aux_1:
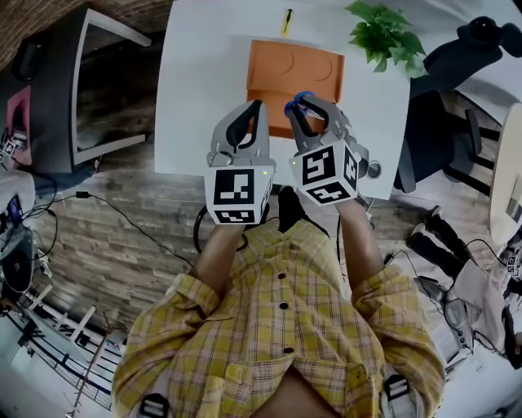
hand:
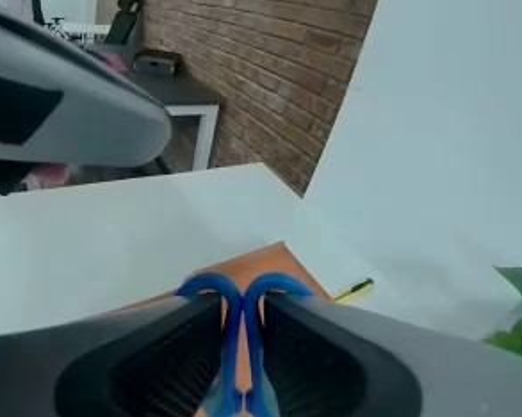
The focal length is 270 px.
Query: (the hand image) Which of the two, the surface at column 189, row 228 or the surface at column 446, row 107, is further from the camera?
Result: the surface at column 189, row 228
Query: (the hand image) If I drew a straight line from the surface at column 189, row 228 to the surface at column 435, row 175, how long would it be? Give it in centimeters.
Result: approx. 39.7 centimeters
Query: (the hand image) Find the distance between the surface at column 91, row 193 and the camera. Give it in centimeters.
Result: approx. 43.1 centimeters
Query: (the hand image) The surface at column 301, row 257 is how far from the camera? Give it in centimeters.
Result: approx. 46.5 centimeters
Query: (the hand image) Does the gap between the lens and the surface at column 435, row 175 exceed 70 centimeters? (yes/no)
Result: no
